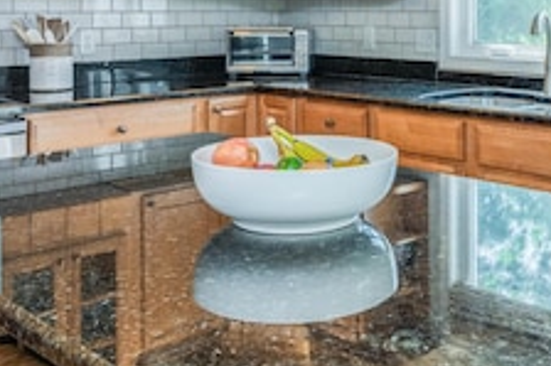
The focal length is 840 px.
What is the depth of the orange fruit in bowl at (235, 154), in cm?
134.8
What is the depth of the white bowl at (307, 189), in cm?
126.8
